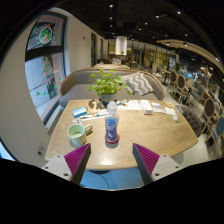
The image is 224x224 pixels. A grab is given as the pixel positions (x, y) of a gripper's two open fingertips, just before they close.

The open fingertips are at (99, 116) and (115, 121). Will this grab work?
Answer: No

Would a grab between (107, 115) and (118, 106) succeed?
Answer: Yes

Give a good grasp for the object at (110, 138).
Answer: [[102, 108], [121, 112]]

